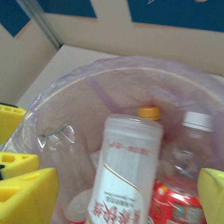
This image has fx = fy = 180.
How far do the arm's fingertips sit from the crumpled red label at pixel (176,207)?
around 116 mm
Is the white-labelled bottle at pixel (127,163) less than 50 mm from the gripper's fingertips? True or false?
false
